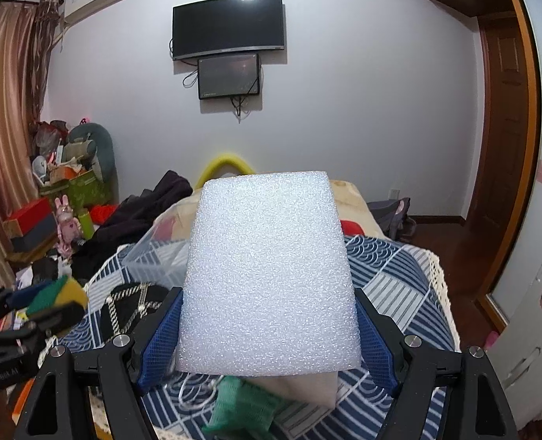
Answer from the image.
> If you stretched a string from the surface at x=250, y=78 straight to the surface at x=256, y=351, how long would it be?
About 1.55 metres.
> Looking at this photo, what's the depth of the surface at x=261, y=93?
About 1.43 metres.
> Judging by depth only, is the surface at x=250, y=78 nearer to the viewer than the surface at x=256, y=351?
No.
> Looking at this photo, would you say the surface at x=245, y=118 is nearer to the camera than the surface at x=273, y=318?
No.
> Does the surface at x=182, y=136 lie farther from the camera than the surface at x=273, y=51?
Yes.
